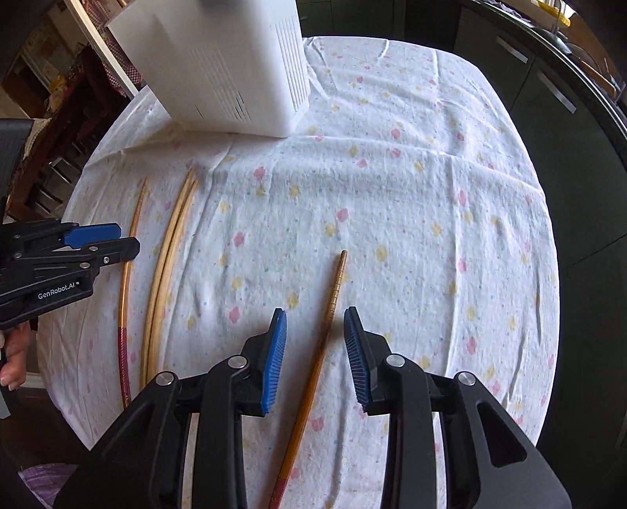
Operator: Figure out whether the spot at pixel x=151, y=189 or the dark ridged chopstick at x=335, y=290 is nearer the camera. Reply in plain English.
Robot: The dark ridged chopstick at x=335, y=290 and the spot at pixel x=151, y=189 differ in depth, and the closer of them is the dark ridged chopstick at x=335, y=290.
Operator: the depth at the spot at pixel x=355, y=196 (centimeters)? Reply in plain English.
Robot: The camera sees the spot at pixel x=355, y=196 at a depth of 15 centimeters.
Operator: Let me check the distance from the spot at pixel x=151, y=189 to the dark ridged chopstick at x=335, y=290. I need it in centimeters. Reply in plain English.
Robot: Taking depth into account, the spot at pixel x=151, y=189 and the dark ridged chopstick at x=335, y=290 are 19 centimeters apart.
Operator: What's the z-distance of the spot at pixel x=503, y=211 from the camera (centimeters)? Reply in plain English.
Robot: The depth of the spot at pixel x=503, y=211 is 14 centimeters.
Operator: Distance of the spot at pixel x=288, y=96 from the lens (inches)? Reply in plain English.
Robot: The spot at pixel x=288, y=96 is at a depth of 6 inches.
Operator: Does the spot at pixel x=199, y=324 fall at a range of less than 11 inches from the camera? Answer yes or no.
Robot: yes
